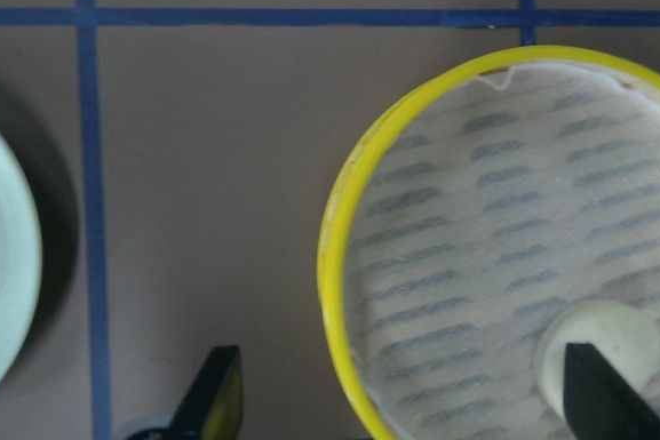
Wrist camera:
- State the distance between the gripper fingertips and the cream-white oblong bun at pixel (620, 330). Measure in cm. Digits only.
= 16.9
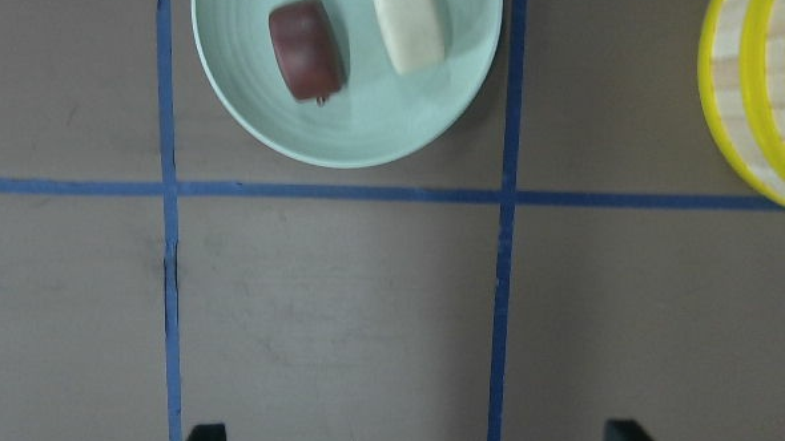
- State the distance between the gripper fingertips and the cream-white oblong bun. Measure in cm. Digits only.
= 29.4
